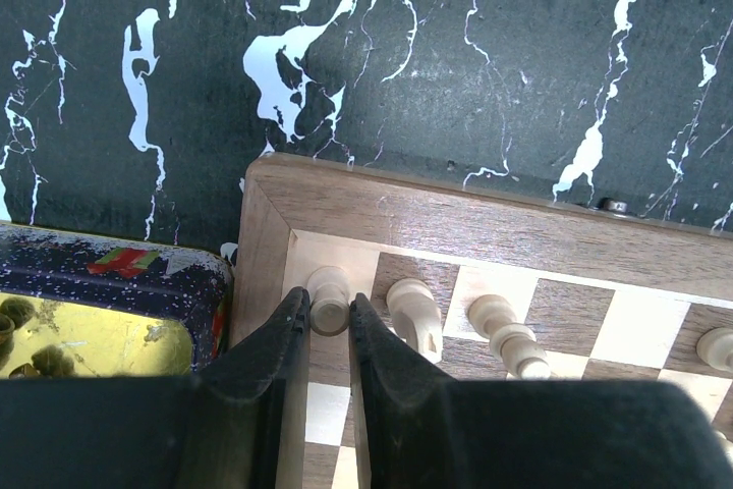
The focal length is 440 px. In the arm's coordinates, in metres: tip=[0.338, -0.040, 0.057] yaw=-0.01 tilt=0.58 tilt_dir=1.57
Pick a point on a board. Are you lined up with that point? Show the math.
Board: pixel (483, 219)
Spot straight below the gripper: (329, 301)
Offset right in the picture ≈ 0.055 m
Offset up in the picture ≈ 0.025 m
Picture right, in the arm's axes = (cos(yaw), sin(yaw)) = (cos(-0.01), sin(-0.01)) = (1.000, -0.010)
Picture up, in the arm's axes = (-sin(yaw), cos(yaw)) = (0.010, 1.000)
Move = offset right · picture right + offset up · picture up = 0.055 · (1.000, -0.010) + 0.025 · (0.010, 1.000) = (0.055, 0.024) m
New position = tip + move = (0.338, -0.040) + (0.055, 0.024) = (0.393, -0.016) m
Distance to move = √(0.055² + 0.024²) = 0.060 m
Lined up (within 0.02 m)? 0.060 ≥ 0.02, so no
